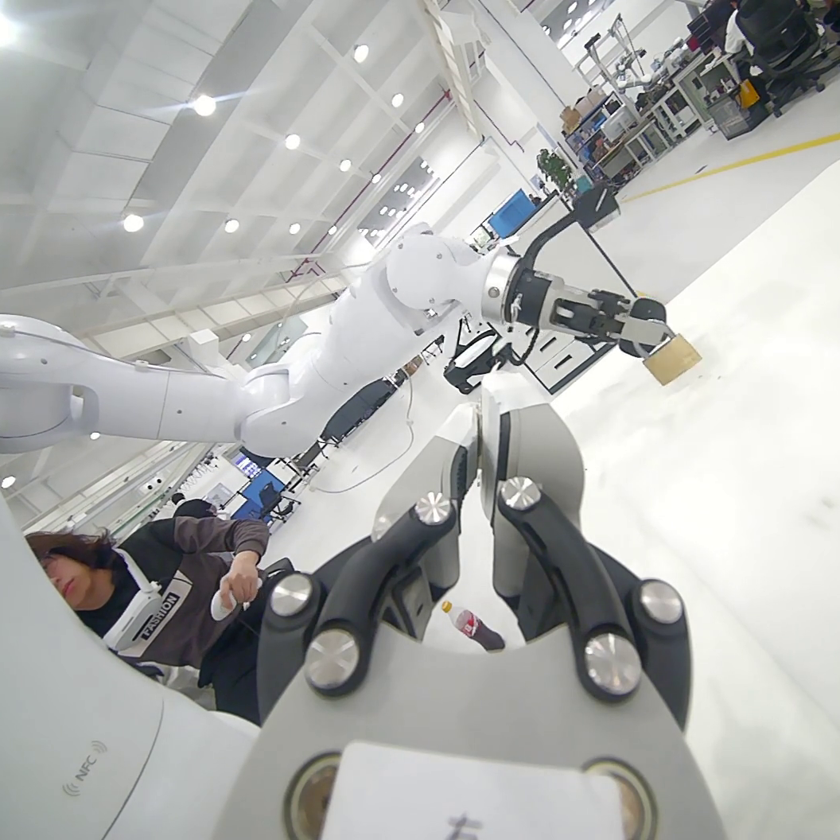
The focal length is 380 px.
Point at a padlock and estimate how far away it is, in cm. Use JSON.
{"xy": [670, 359], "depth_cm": 39.5}
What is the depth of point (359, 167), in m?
6.02
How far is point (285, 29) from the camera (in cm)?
327.2
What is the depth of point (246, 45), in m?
3.12
